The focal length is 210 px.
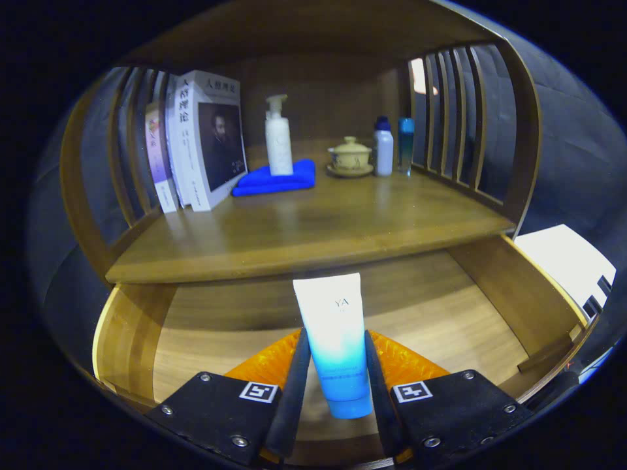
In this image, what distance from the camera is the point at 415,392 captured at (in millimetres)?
52

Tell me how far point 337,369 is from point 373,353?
29mm

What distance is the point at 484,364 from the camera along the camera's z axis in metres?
0.136

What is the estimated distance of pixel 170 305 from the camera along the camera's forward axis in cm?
26.6

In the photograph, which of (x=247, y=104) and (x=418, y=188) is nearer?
(x=418, y=188)

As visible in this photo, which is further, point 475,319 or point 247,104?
point 247,104

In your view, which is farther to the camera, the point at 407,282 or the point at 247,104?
the point at 247,104

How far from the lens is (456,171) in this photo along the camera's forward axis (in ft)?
0.967

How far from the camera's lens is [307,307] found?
0.120m

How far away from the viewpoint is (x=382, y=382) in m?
0.070

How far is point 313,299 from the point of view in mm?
120

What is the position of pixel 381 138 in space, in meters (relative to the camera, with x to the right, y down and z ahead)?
(0.114, -0.197, 0.329)

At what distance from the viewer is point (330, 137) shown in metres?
0.429

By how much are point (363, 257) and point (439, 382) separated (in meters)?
0.128

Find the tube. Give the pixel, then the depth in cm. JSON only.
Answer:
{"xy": [335, 339], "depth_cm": 11.6}

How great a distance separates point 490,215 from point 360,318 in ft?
0.795

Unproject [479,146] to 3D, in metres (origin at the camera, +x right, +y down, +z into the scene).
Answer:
(0.241, -0.158, 0.219)

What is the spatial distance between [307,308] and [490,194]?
0.328 metres
